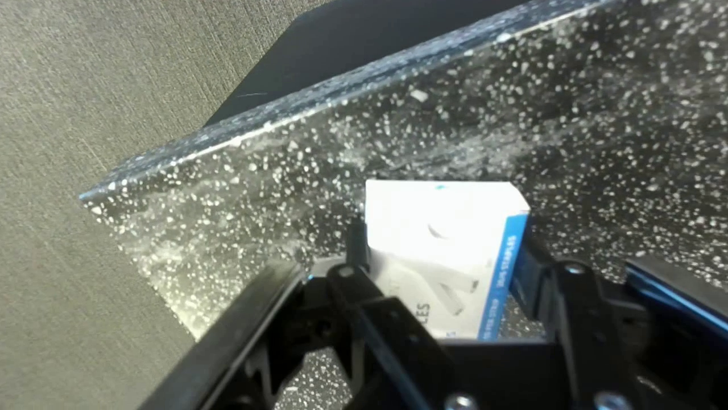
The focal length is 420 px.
Input: Report the depth value at the box located at column 443, row 218.
Output: 15.2 cm
Input: i need the depth for the spot at column 182, row 81
Output: 96.6 cm
Input: Which is further into the scene, the spot at column 268, row 98 or the spot at column 134, row 93?
Output: the spot at column 134, row 93
Input: Give me the range from the camera to the spot at column 475, row 183.
Output: 16.5 cm
Input: What's the depth to the spot at column 112, row 63?
Output: 94.9 cm
Input: Let me know the depth of the spot at column 504, row 173.
Output: 16.9 cm
Input: camera to the spot at column 434, row 147 distance pls
Output: 16.4 cm
